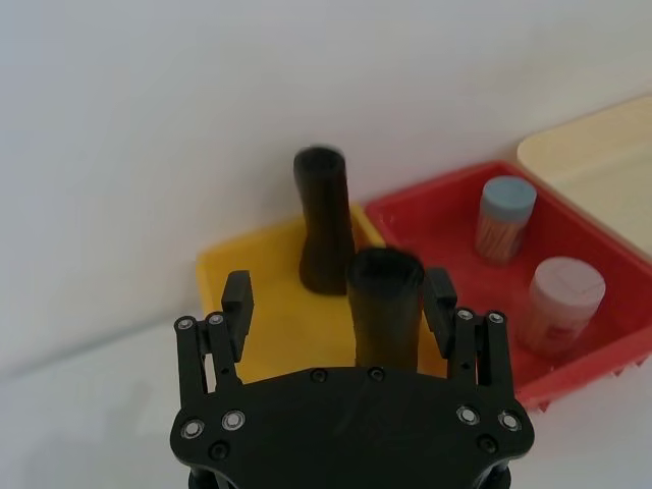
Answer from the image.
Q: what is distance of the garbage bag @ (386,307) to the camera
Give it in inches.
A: 9.2 in.
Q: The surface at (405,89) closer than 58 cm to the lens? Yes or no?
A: Yes.
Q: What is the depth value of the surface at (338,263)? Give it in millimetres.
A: 401 mm.
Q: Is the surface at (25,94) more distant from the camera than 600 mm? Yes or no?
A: No.
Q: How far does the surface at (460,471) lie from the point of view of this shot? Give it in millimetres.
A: 91 mm.
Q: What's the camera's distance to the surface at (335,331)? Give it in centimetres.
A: 40.6 cm.
